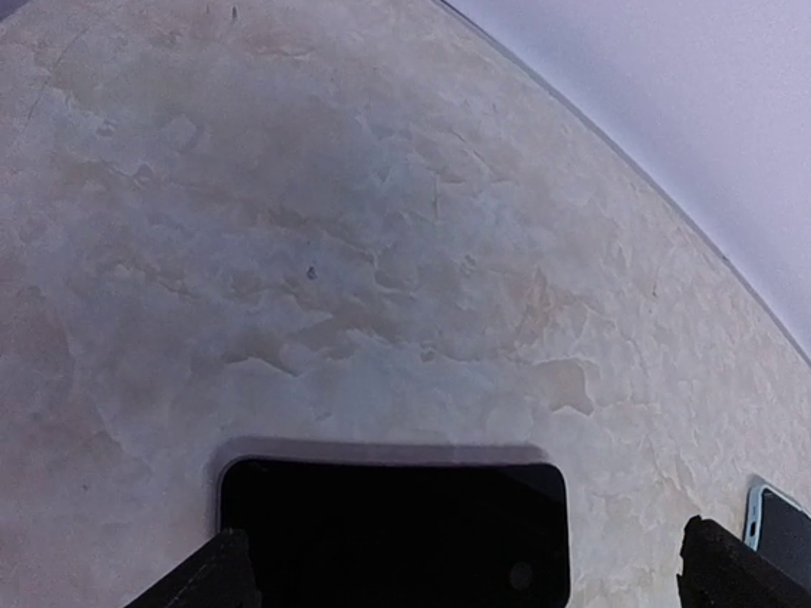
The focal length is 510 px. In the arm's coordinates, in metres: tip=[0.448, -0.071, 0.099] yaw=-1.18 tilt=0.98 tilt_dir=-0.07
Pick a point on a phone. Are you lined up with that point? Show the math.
Phone: at (371, 555)
Going straight down, the gripper lands at: (332, 535)
Error right in the picture ≈ 0.014 m
Error up in the picture ≈ -0.007 m
Picture right, in the arm's axes = (cos(yaw), sin(yaw)) = (cos(-1.18), sin(-1.18)) = (0.381, -0.925)
Picture up, in the arm's axes = (-sin(yaw), cos(yaw)) = (0.925, 0.381)
Move = error right × picture right + error up × picture up = 0.014 × (0.381, -0.925) + (-0.007) × (0.925, 0.381) = (-0.001, -0.016) m
Target = tip + move = (0.448, -0.071) + (-0.001, -0.016) = (0.447, -0.087) m
Distance to move = √((-0.001)² + (-0.016)²) = 0.016 m
Lined up (within 0.02 m)? 0.016 < 0.02, so yes
